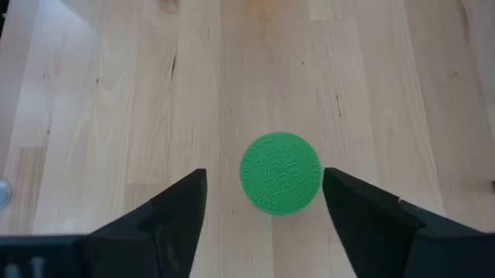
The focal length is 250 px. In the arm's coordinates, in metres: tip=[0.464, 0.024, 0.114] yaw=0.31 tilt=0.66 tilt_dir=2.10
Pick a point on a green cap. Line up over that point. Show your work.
Green cap: pixel (280, 173)
Going straight down, the gripper lands at: (273, 183)
Error right in the picture ≈ 0.004 m
Error up in the picture ≈ 0.006 m
Picture right, in the arm's axes = (cos(yaw), sin(yaw)) = (cos(0.31), sin(0.31)) = (0.952, 0.305)
Picture up, in the arm's axes = (-sin(yaw), cos(yaw)) = (-0.305, 0.952)
Move = error right × picture right + error up × picture up = 0.004 × (0.952, 0.305) + 0.006 × (-0.305, 0.952) = (0.002, 0.007) m
Goal = tip + move = (0.464, 0.024) + (0.002, 0.007) = (0.466, 0.031) m
Distance to move = √(0.002² + 0.007²) = 0.007 m
Already lined up (within 0.02 m)? 0.007 < 0.02, so yes
